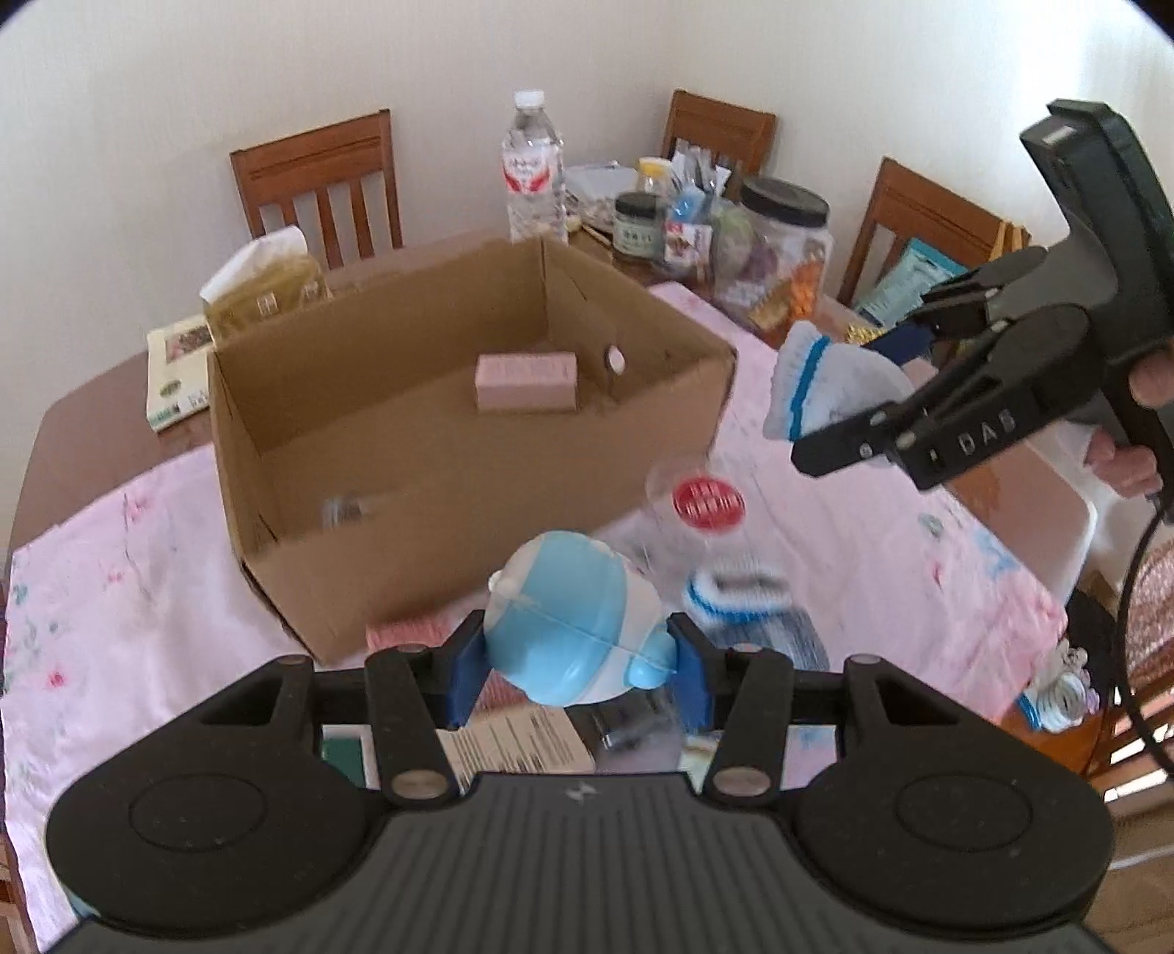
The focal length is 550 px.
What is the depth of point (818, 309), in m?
0.581
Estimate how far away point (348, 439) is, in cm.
40.1
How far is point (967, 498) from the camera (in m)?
0.378
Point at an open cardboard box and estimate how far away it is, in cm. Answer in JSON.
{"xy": [456, 477], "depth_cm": 23.5}
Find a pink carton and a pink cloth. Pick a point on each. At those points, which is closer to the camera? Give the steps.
Pink carton: pixel (525, 381), depth ≈ 40.9 cm
Pink cloth: pixel (881, 558), depth ≈ 33.8 cm
Compare the depths: 33.8 < 40.9
Closer: pink cloth
